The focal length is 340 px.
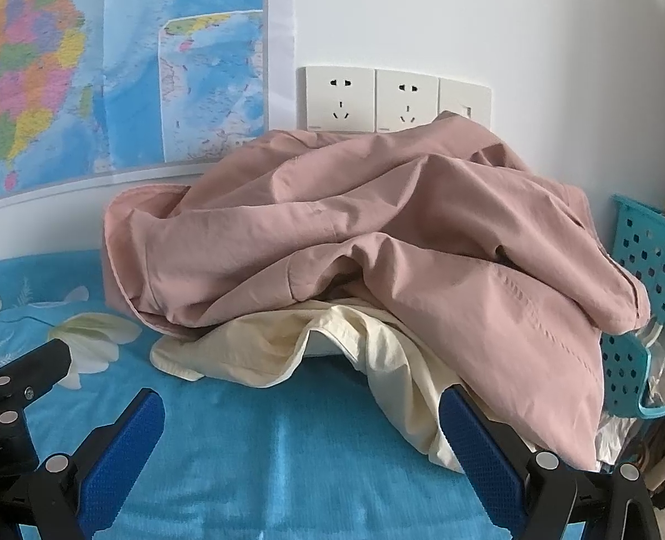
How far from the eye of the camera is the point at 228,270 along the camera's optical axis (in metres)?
0.253

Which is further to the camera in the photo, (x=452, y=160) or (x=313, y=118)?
(x=313, y=118)

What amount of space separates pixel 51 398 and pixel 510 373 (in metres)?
0.410

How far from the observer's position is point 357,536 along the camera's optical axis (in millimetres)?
171

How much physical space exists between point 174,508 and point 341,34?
0.485 meters

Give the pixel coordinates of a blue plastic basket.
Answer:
(655, 270)

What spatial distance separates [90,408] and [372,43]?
1.617 ft

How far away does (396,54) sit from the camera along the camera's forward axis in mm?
346

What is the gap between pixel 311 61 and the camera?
0.344m

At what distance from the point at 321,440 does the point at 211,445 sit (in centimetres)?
8.7

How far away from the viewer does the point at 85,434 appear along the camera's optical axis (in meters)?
0.213

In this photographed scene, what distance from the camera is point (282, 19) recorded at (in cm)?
31.5

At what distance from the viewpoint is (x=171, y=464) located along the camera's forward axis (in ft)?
0.677

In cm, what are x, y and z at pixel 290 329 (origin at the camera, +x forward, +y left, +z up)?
(23.7, 3.0, -4.2)

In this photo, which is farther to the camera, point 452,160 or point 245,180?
point 245,180

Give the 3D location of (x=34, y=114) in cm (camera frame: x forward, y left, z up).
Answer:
(30.8, 41.6, 23.8)

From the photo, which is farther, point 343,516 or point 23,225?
point 23,225

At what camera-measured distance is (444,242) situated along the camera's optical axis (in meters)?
0.272
